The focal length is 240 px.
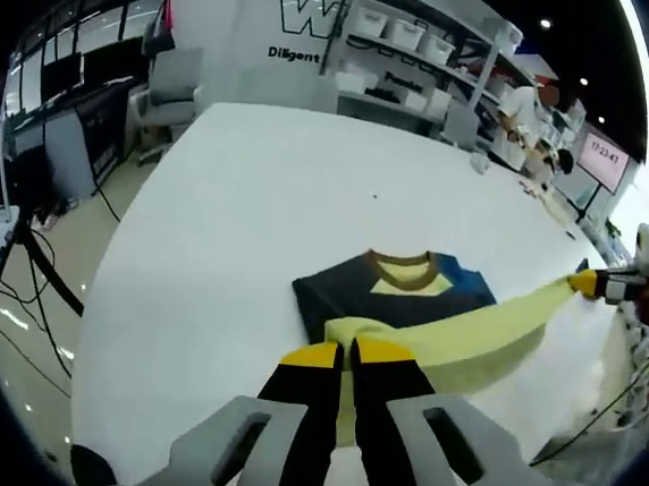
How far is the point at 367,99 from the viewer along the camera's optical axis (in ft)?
5.777

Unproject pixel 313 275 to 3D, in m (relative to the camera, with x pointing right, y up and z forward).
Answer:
(-0.014, -0.042, 0.307)

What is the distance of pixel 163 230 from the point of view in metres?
0.307

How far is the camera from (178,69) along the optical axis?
4.223 ft

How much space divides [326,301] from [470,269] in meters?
0.300

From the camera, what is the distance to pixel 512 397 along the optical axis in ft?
0.708

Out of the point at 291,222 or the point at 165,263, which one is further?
the point at 291,222

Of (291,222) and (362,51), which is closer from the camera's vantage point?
(291,222)

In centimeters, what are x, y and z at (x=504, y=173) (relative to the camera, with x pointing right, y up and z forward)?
(103.0, 39.1, 105.9)

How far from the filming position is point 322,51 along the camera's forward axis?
185.8cm

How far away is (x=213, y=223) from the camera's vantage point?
13.45 inches

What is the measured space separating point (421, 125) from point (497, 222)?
2.441 m

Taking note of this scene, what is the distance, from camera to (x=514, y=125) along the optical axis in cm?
105.8

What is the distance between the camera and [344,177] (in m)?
0.521

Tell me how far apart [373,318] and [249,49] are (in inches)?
100.38

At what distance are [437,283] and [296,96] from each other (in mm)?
2484

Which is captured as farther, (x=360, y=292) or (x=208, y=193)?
(x=208, y=193)
